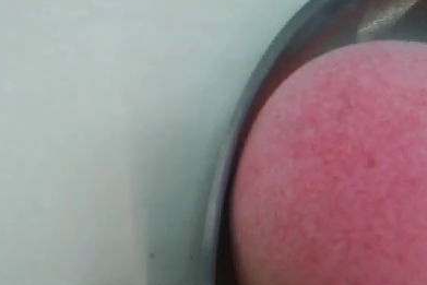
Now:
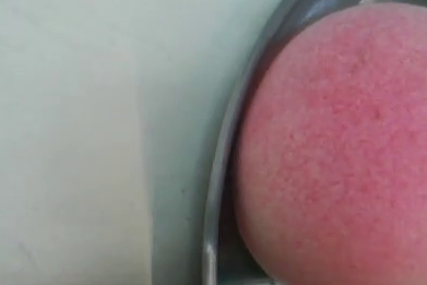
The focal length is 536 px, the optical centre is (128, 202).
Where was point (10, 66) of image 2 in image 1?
out of view
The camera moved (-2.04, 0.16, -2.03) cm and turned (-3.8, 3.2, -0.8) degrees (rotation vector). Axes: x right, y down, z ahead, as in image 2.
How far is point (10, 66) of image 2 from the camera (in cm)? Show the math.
In image 1: out of view, so can't triangulate
Estimated depth ≈ 14.2 cm
